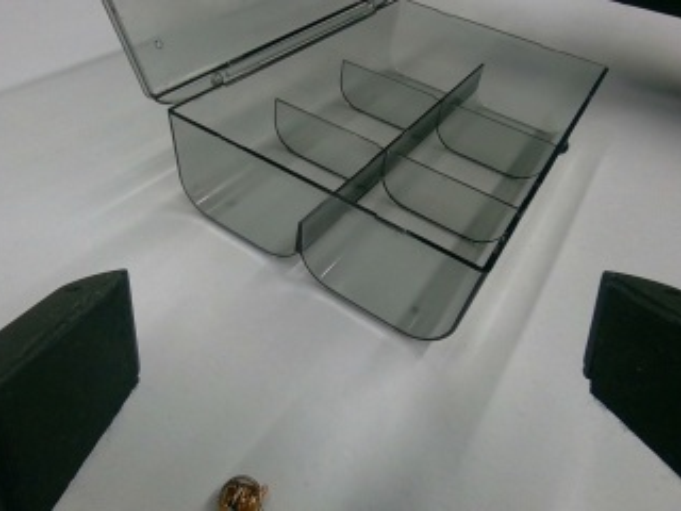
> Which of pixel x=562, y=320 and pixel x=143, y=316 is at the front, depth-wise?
pixel x=143, y=316
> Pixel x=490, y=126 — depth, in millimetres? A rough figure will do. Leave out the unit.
225
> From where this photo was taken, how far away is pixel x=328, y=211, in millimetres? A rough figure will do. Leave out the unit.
146
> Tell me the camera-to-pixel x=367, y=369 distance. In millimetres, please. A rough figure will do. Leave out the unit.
156
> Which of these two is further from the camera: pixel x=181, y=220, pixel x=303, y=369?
pixel x=181, y=220
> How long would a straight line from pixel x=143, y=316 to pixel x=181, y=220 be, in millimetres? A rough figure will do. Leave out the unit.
49
